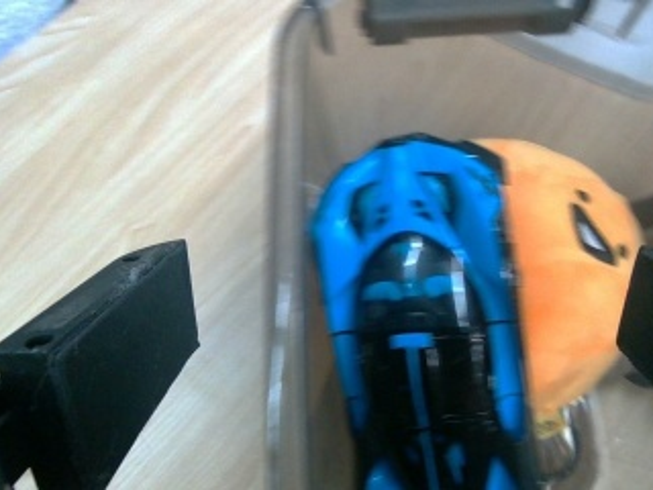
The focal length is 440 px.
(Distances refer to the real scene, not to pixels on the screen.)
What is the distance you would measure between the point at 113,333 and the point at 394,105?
10.63 inches

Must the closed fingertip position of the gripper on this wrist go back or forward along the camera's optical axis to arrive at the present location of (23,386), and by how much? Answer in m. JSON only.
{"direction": "back", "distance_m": 0.052}

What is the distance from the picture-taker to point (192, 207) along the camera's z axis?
0.291 metres

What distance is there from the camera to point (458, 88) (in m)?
0.302

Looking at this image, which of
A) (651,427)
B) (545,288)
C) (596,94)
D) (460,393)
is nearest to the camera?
(460,393)

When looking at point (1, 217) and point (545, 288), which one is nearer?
point (545, 288)

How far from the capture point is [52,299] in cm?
28.0

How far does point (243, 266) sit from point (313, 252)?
0.131m

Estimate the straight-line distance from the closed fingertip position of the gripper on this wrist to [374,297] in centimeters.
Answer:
2.9

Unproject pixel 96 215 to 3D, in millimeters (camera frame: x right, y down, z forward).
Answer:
(-147, -19, 297)

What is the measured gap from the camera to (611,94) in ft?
0.939

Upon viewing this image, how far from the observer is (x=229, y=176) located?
29.6 cm

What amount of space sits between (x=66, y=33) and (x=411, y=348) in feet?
1.229

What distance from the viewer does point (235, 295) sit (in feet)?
0.880

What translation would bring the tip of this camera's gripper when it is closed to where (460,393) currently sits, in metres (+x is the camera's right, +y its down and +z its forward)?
(0.019, 0.037, 0.015)

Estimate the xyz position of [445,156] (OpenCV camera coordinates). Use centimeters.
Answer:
(3.8, -2.8, 13.9)

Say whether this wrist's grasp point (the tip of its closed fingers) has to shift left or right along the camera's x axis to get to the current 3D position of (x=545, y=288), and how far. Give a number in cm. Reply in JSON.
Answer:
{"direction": "right", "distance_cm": 6.1}

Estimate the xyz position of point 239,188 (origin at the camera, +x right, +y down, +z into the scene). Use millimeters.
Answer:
(-56, -36, 292)

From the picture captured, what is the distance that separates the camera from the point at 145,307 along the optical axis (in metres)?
0.078

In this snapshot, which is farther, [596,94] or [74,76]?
[74,76]

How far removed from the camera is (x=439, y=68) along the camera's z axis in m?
0.309

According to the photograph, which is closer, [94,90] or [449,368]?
[449,368]

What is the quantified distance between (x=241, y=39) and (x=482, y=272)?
28.4 centimetres

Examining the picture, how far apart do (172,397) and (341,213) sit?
166 millimetres

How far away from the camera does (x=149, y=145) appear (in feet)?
1.022

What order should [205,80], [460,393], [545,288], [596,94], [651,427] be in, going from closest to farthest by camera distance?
[460,393] → [545,288] → [651,427] → [596,94] → [205,80]

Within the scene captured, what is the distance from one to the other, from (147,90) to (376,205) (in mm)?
254
